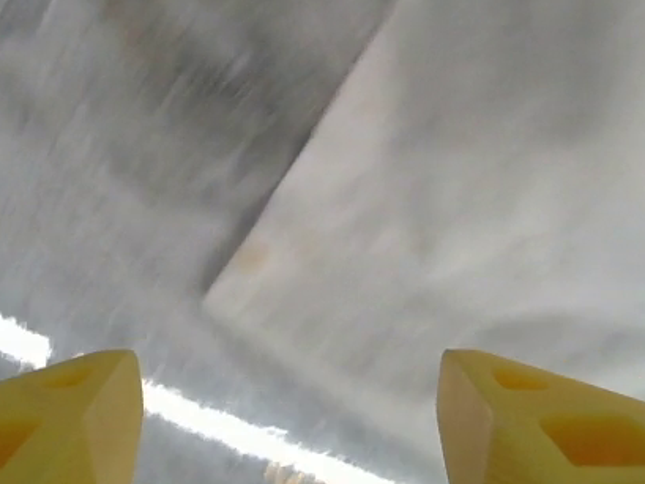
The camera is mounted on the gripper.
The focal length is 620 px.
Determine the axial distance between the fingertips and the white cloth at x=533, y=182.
109 mm

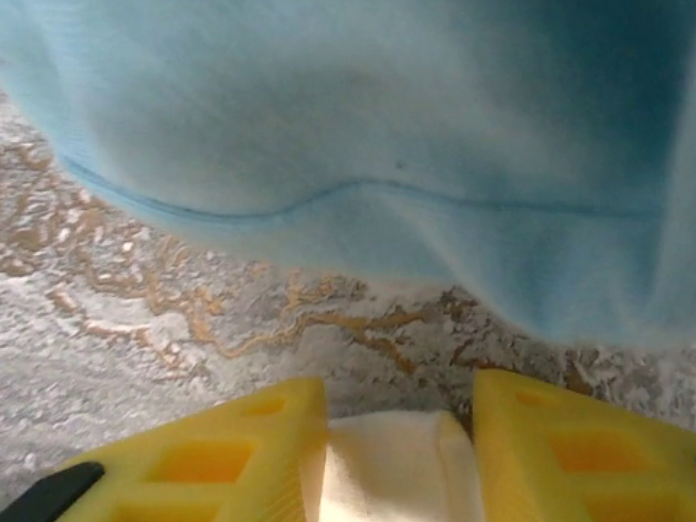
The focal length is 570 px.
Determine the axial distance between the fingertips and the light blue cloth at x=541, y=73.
12 mm

